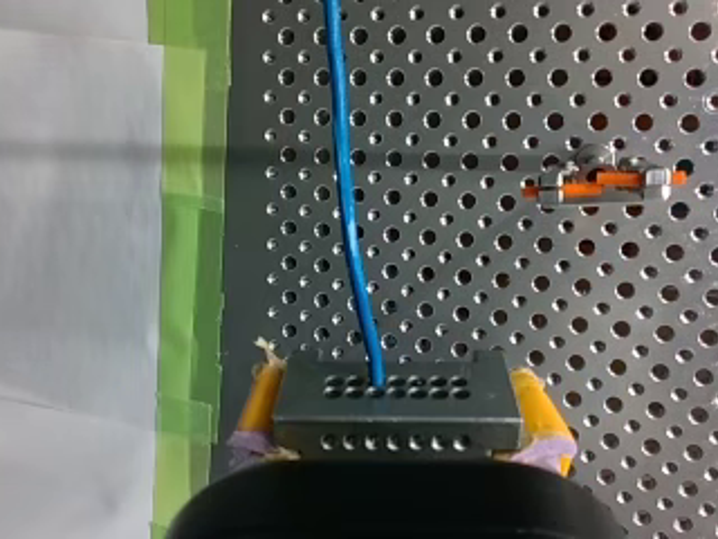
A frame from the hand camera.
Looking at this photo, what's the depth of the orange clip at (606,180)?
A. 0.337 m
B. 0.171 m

B

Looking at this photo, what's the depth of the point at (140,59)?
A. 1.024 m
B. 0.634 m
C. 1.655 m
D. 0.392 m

D

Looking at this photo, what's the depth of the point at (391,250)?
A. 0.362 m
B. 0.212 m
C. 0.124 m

A

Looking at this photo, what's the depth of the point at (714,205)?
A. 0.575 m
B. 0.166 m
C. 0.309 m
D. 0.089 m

C

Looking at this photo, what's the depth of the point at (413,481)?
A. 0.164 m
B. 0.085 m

B

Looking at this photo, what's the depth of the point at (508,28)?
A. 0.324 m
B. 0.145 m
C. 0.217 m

A

